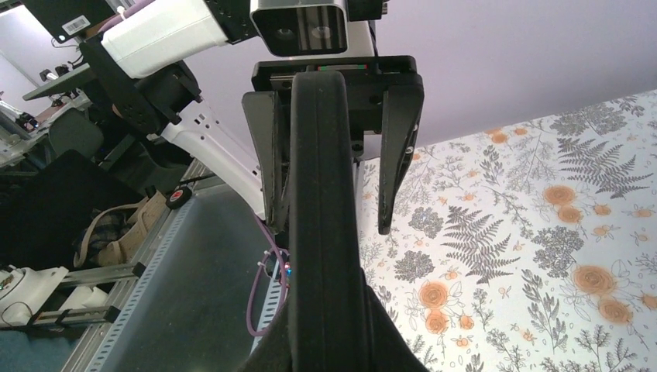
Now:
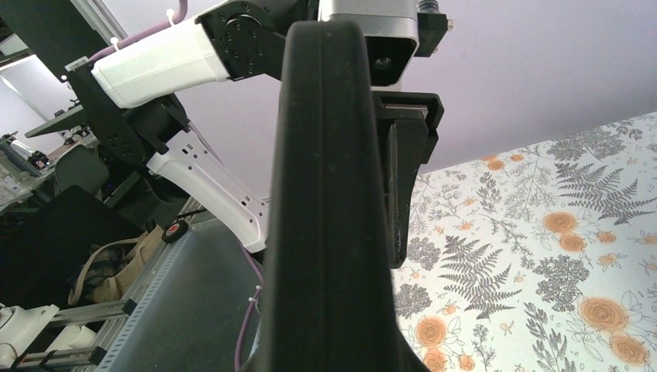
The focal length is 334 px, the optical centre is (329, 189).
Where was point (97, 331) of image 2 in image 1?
[108, 292]
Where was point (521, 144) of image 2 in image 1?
[525, 118]
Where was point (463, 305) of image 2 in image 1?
[464, 271]
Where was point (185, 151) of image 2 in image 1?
[197, 121]
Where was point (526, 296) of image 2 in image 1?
[524, 263]
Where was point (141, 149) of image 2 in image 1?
[155, 119]
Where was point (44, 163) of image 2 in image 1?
[33, 126]
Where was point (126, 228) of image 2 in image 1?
[126, 193]
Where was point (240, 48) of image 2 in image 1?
moved
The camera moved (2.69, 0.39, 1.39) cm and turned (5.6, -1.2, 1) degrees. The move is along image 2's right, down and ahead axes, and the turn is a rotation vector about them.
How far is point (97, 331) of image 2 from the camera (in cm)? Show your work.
Same point in image 1: (108, 292)
Lens distortion: small
Without the rotation = (108, 292) rotated by (-5.6, 1.2, -1) degrees = (112, 331)
Shift in x = 112 - 97 = 15 px
Pixels from centre = 112 - 329 = -217 px
Depth = (focal length · move right - pixels from centre · move ahead) / shift = (334 · 2.69 - (-217) · 1.39) / 15 = (898.46 - (-301.63)) / 15 = 1200.09 / 15 = 80.0 cm
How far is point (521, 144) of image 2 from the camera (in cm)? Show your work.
Same point in image 1: (525, 118)
Lens distortion: small
Without the rotation = (525, 118) rotated by (-5.6, 1.2, -1) degrees = (530, 147)
Shift in x = 530 - 521 = 9 px, too small to triangulate
Estimated depth ≈ 69.4 cm
